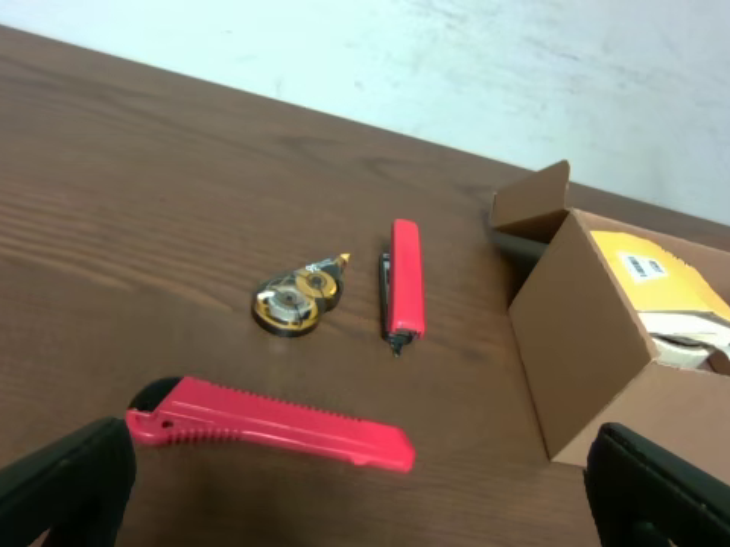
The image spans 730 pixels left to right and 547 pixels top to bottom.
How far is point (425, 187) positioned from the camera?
0.520 m

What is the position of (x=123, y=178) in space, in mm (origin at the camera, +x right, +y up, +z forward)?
(-191, 75, 388)

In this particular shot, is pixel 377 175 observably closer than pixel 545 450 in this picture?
No

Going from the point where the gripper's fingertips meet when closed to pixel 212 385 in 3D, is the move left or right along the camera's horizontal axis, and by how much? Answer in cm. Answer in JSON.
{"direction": "left", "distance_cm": 7.8}

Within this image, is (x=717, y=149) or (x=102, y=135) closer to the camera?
(x=102, y=135)

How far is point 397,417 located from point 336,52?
1.386 feet

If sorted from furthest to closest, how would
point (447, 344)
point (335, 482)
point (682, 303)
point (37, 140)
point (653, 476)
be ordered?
point (37, 140), point (447, 344), point (682, 303), point (335, 482), point (653, 476)

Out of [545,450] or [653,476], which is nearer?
[653,476]

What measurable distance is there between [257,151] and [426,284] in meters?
0.216

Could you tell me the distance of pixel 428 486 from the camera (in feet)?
0.867

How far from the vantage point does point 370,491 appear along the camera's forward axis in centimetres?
25.3

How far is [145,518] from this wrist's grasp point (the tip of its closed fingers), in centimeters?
16.8

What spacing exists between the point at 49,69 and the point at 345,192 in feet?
1.068

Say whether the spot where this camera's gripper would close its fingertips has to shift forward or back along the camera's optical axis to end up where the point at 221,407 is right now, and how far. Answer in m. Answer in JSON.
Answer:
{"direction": "forward", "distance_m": 0.152}

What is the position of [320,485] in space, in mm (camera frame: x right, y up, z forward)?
(-23, -107, 247)

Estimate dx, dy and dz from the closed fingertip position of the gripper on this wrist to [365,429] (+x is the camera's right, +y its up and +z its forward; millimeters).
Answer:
(2, -51, 172)

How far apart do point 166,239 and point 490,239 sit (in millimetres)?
293

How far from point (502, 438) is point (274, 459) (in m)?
0.140

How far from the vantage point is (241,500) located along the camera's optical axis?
231 millimetres

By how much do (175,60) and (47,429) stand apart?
45.8cm

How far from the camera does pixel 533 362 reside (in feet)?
1.129

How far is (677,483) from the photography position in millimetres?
71

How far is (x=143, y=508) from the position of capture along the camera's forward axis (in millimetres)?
216

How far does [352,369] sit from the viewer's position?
31.0cm

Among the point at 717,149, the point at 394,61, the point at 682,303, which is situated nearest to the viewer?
the point at 682,303

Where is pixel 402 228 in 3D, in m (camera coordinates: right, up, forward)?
(0.028, 0.034, 0.372)

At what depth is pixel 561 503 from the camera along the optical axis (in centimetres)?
27.9
